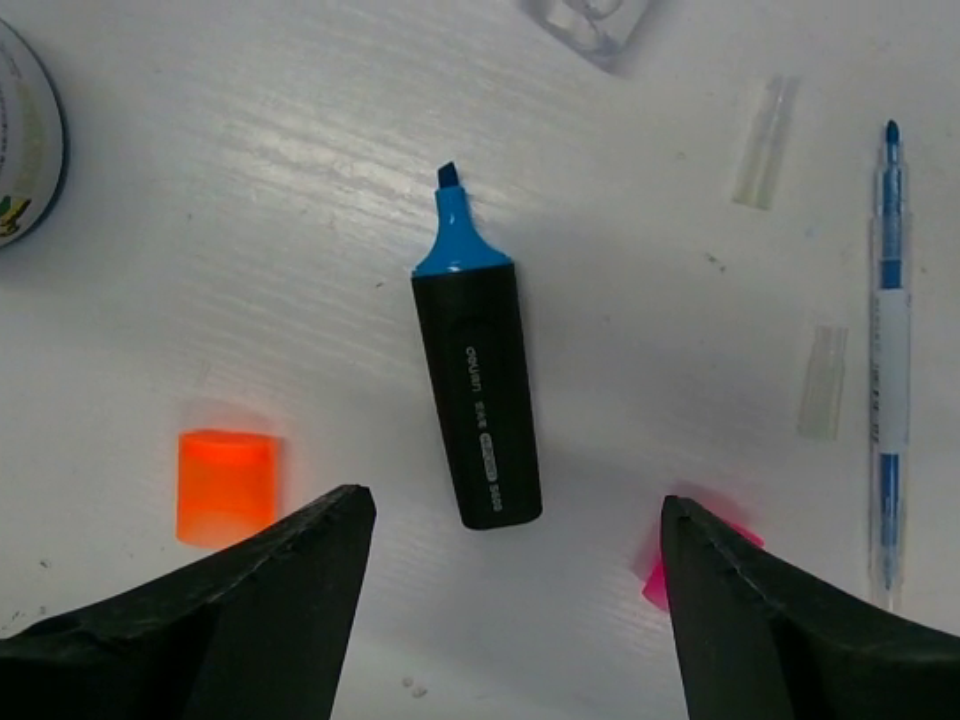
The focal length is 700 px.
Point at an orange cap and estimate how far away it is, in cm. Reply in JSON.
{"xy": [227, 469], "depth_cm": 19.2}
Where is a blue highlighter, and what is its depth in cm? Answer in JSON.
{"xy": [465, 292], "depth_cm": 17.9}
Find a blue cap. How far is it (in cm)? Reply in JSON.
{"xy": [458, 252], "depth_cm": 17.9}
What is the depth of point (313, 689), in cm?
11.7
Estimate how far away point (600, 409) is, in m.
0.203
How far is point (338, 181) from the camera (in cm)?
18.6
